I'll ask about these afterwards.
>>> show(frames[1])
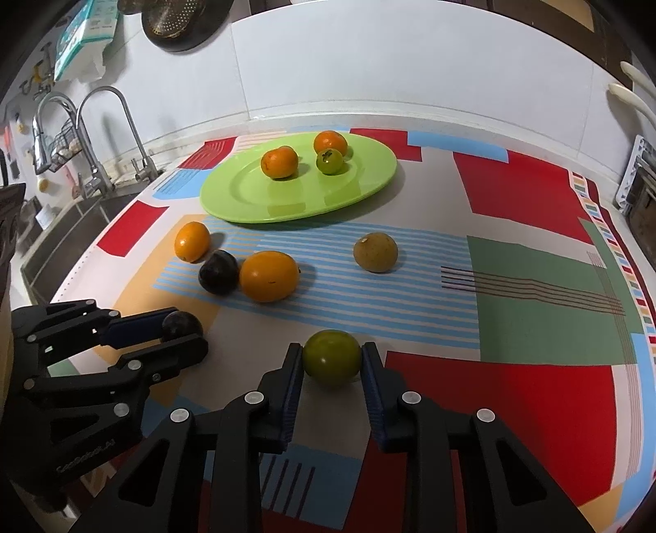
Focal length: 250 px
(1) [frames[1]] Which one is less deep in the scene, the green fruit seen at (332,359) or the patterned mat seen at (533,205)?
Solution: the green fruit
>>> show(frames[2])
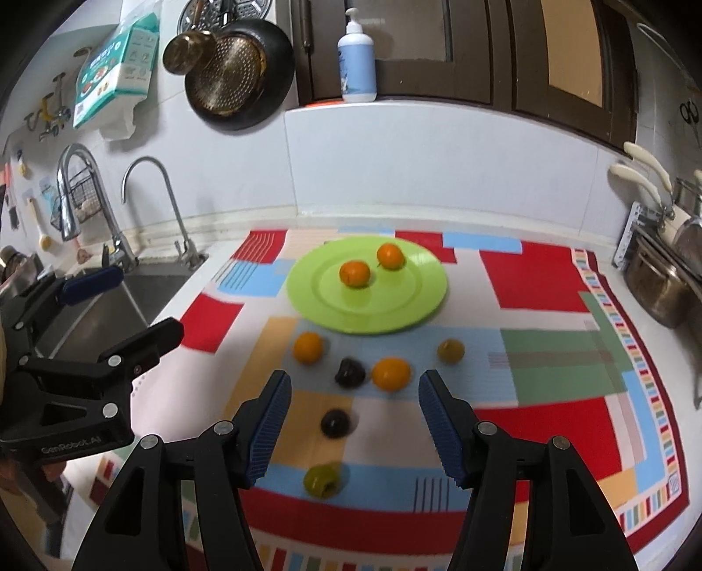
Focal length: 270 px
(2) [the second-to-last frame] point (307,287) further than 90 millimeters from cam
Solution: yes
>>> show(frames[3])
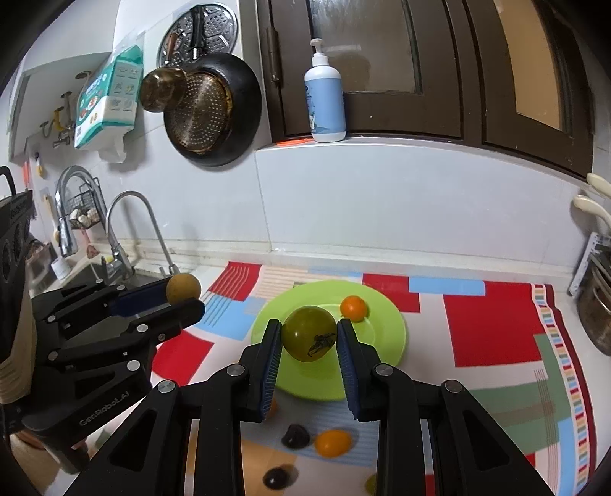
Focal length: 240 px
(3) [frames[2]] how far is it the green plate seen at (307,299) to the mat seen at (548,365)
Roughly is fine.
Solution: about 310 millimeters
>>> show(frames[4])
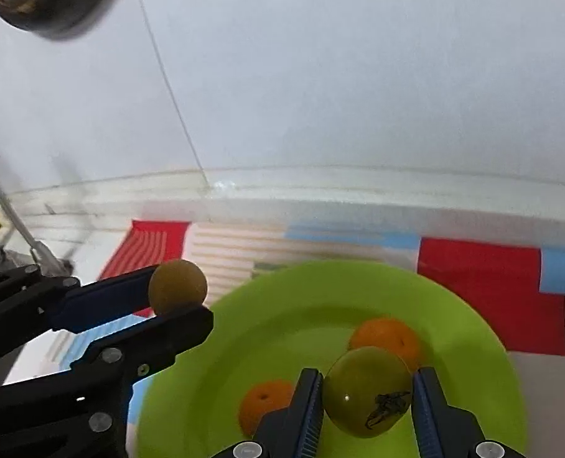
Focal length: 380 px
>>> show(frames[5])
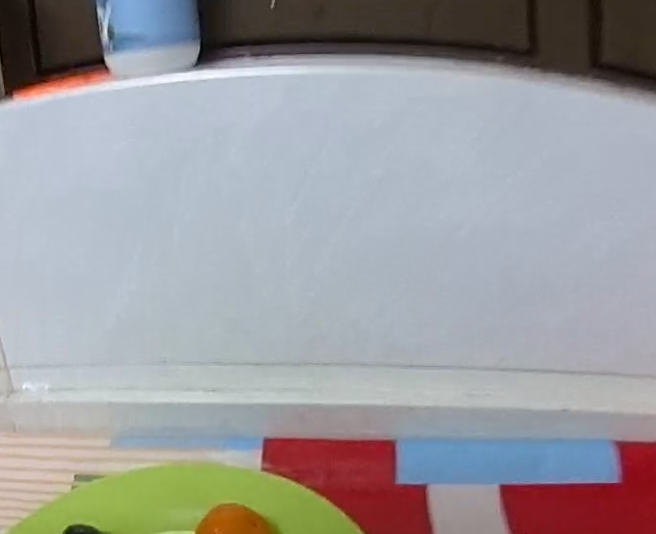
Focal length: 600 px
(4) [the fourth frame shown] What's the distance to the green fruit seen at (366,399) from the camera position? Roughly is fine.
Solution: about 96 millimeters
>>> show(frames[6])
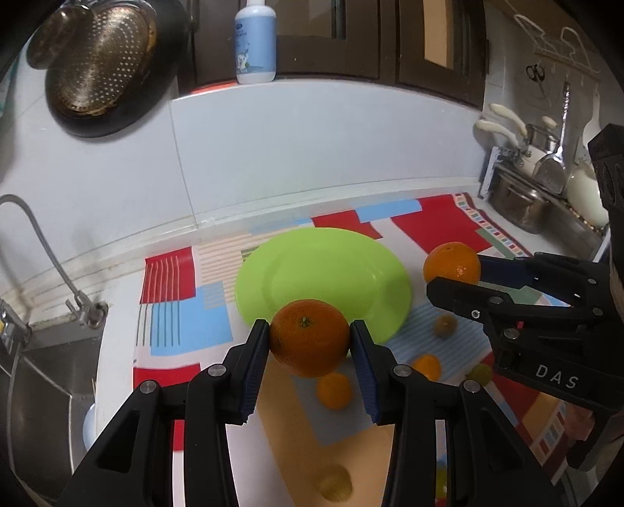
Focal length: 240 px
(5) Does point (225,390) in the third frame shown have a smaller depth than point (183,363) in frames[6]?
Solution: yes
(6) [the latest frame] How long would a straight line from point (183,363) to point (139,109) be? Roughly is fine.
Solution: about 315 millimeters
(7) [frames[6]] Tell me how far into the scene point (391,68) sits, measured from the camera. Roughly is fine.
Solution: about 337 millimeters
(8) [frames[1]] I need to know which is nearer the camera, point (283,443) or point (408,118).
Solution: point (283,443)
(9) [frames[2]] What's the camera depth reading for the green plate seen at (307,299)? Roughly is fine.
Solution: about 341 millimeters
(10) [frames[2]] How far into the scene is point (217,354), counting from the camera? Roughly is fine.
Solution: about 295 millimeters
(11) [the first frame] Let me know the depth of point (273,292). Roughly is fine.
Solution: about 145 millimeters
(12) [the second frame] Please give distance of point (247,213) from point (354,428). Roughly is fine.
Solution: about 469 millimeters
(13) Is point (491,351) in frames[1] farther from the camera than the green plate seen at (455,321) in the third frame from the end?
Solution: no
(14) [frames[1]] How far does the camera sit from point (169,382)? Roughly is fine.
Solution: about 126 millimeters
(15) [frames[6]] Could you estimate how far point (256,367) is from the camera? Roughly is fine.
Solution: about 82 millimeters
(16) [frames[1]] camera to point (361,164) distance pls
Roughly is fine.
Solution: about 255 millimeters
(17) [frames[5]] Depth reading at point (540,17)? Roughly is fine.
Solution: about 364 millimeters
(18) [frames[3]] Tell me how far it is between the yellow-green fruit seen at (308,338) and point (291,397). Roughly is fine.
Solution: about 194 millimeters
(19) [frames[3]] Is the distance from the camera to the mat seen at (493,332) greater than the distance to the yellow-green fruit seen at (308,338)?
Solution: yes
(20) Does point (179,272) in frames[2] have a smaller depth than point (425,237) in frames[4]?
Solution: no
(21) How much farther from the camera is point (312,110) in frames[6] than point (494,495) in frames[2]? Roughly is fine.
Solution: 258 millimeters
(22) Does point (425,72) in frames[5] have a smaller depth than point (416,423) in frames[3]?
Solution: no
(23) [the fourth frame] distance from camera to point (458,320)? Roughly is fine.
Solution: about 195 millimeters
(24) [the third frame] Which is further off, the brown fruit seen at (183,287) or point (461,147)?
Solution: point (461,147)
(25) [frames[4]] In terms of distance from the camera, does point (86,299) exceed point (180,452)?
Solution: no
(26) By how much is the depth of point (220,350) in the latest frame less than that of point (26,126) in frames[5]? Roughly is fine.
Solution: 84 millimeters
